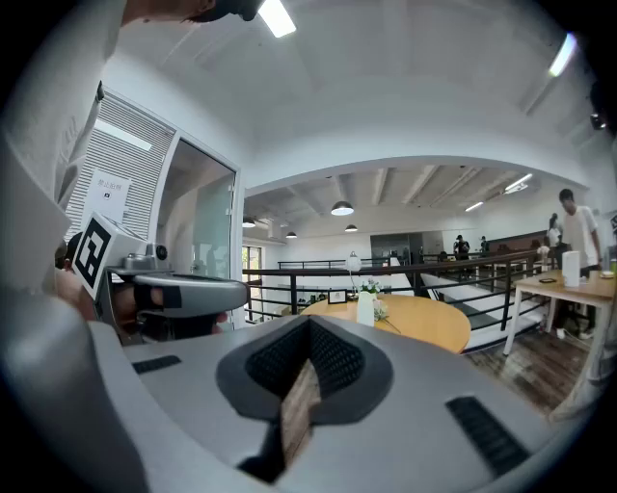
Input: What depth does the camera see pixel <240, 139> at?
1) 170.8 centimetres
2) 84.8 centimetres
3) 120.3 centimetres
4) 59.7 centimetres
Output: 1
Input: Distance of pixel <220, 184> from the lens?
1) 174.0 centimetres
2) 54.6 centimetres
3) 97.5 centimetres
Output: 1
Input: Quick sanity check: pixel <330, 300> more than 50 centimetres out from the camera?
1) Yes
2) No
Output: 1
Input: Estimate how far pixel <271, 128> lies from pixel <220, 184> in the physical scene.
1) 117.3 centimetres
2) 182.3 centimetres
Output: 1
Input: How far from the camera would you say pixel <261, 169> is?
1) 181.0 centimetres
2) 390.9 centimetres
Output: 1
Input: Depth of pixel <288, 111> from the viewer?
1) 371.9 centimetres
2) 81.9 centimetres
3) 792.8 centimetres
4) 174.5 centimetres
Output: 4
